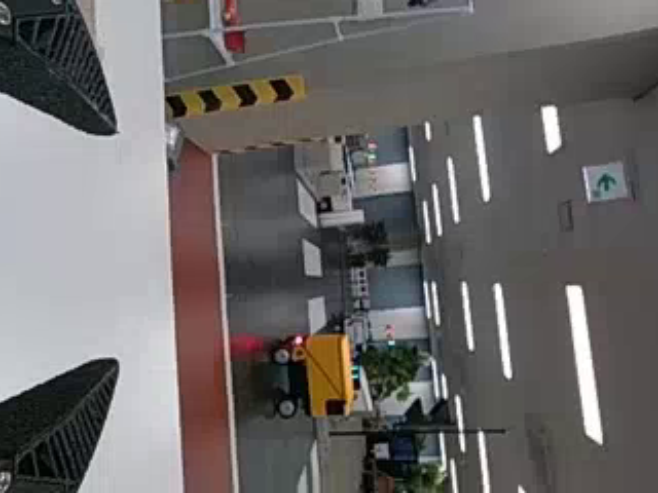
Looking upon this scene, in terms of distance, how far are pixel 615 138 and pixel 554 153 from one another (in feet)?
3.115

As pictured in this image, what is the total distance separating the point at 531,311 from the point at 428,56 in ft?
12.412

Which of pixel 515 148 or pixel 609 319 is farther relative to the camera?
pixel 515 148

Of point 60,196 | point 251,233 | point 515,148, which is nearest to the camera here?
point 60,196

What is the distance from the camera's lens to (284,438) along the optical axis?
4.491 m

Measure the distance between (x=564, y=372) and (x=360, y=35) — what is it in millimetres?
3733

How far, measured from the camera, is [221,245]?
3.199 metres

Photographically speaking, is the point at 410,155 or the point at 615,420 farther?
the point at 410,155

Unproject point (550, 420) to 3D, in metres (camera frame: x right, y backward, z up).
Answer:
(2.278, -4.800, -1.805)

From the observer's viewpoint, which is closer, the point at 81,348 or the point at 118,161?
the point at 81,348

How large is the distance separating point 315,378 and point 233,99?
9.249ft

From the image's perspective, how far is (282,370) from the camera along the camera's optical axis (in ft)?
15.546

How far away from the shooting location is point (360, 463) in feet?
35.707

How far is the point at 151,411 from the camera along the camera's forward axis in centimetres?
48.9

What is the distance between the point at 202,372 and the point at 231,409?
23.62 inches

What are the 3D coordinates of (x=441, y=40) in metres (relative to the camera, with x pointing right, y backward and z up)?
(0.520, -2.128, 0.971)

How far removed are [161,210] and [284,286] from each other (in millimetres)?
4725

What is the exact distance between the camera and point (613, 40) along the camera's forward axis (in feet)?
6.811

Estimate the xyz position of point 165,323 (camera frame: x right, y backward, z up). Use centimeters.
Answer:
(-20.4, -54.0, -9.6)

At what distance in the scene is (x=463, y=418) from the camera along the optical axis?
32.622 feet

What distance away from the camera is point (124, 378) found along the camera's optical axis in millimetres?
443

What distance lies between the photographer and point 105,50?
1.516ft

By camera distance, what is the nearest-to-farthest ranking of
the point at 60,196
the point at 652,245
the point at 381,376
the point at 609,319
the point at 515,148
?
the point at 60,196 → the point at 652,245 → the point at 609,319 → the point at 515,148 → the point at 381,376
